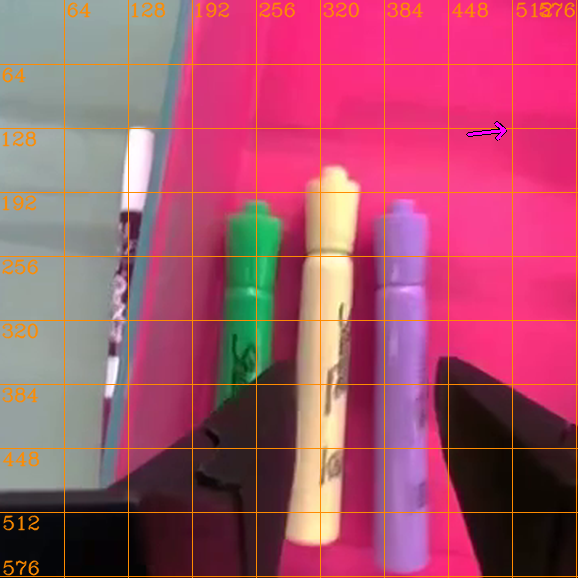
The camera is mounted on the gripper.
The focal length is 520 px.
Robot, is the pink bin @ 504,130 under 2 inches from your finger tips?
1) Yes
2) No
2
